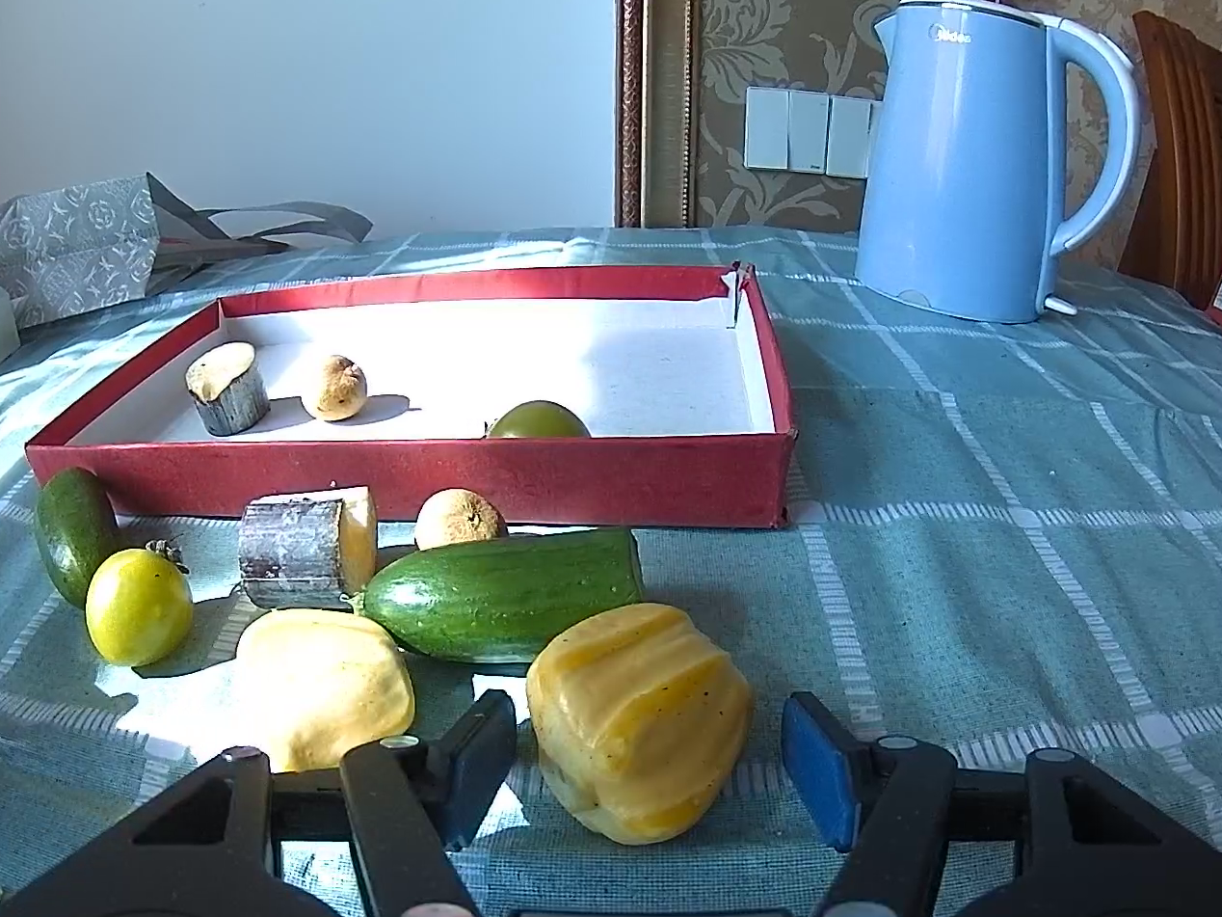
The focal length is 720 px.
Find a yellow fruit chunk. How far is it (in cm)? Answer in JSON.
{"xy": [637, 703], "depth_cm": 12.5}
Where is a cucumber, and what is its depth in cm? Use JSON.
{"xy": [482, 598], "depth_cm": 17.0}
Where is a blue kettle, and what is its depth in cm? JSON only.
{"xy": [964, 229], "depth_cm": 42.9}
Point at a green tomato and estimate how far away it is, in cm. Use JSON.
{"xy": [139, 594], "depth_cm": 16.5}
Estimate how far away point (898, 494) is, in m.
0.257
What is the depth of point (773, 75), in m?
0.626
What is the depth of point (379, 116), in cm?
67.1
